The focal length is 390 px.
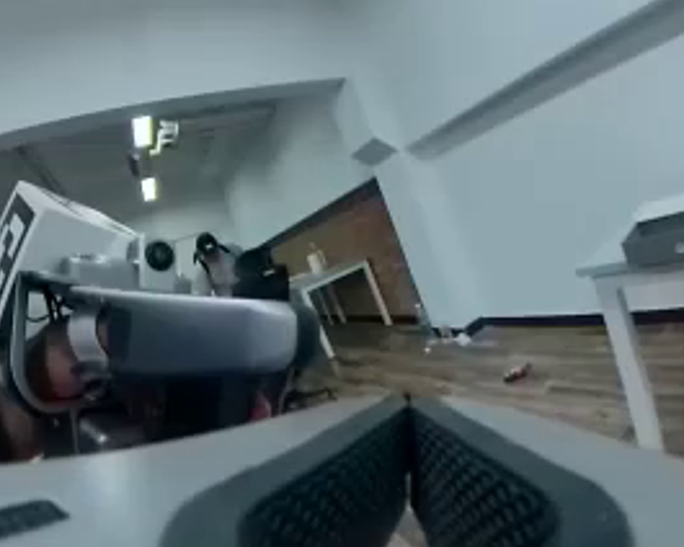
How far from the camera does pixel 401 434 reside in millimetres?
110

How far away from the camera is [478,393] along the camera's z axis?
195.4 cm

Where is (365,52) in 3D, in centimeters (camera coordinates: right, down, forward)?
(12.3, -153.1, 244.7)

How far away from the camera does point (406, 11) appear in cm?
199.4

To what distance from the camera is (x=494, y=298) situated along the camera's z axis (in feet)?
8.434

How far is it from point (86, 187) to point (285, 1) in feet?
14.071

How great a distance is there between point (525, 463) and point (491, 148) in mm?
2290

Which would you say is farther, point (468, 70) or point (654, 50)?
point (468, 70)

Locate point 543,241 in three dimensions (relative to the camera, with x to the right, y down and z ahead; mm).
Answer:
(1138, -157, 2028)

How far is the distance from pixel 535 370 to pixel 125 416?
2.074 meters

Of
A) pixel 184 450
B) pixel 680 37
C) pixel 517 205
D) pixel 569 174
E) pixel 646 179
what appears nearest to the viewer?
pixel 184 450

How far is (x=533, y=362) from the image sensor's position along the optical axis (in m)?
1.972

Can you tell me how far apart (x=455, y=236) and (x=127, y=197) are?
4.782m

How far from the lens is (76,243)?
0.591 feet

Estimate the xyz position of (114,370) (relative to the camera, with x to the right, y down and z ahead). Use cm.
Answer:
(-8.6, 3.8, 14.4)

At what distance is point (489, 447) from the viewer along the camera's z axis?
0.083 meters

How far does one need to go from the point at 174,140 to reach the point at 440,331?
322.7 centimetres

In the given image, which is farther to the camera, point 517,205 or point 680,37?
point 517,205

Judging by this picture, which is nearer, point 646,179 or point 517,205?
point 646,179

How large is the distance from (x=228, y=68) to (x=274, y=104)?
1.961 metres

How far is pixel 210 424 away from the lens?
0.173 metres

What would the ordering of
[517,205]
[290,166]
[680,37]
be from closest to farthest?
[680,37] < [517,205] < [290,166]

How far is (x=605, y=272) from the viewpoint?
758 millimetres
